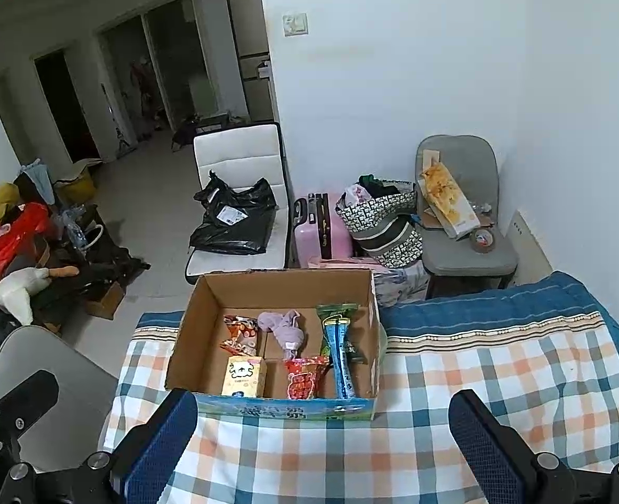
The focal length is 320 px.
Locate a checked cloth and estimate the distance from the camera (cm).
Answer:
[324, 496], 38.0 cm

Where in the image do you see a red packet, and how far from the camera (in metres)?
[304,378], 0.511 metres

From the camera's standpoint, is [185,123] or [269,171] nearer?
[269,171]

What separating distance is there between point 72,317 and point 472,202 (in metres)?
2.43

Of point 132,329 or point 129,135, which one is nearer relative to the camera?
point 132,329

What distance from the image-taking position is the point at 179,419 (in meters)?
0.09

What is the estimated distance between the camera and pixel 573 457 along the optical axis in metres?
0.34

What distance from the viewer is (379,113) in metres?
1.21

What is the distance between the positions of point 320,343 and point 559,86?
42.24 inches

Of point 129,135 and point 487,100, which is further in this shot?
point 129,135

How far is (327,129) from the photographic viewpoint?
128.2cm

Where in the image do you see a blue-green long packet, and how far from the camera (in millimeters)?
(340, 360), 502 millimeters

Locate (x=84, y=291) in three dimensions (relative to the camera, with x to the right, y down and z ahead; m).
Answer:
(-1.443, 0.199, 1.702)

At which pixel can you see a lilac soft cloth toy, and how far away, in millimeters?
(285,328), 583 millimeters

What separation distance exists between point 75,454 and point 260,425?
69.1 centimetres

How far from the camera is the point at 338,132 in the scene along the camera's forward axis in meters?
1.29

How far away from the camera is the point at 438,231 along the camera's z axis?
49.66 inches

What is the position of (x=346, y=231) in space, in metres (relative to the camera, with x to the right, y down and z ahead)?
(0.145, -0.083, 1.258)

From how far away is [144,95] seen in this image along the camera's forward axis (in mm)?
4039

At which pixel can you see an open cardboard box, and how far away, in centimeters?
[188,323], 55.4 centimeters

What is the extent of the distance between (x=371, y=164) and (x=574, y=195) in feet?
2.77

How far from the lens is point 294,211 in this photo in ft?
4.80

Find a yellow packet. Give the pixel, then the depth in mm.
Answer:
[244, 375], 506 mm
